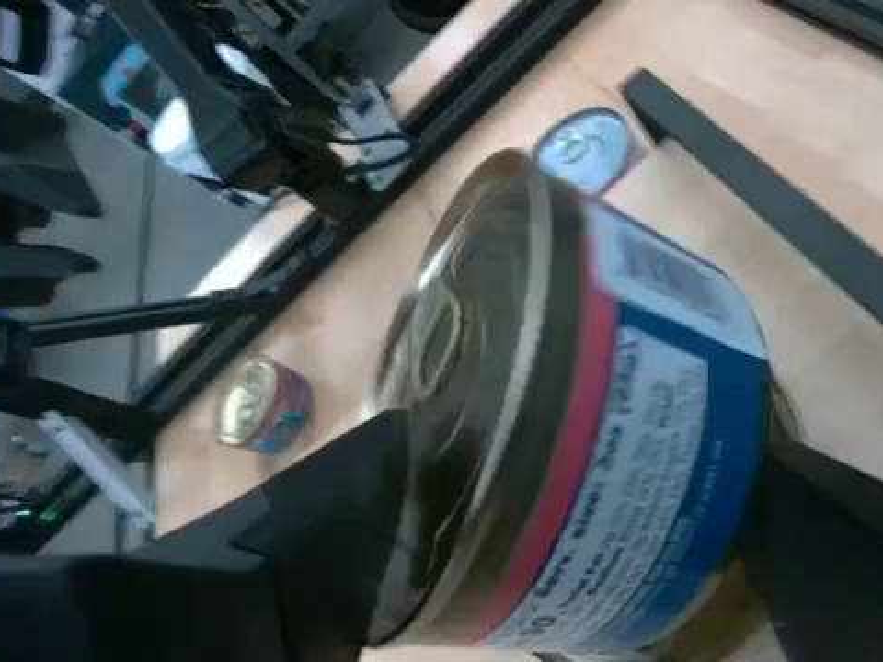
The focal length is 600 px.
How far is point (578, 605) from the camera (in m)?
0.089
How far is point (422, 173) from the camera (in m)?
0.579
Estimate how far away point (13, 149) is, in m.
0.232
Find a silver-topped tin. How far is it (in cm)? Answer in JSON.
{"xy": [563, 405], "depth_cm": 7.9}
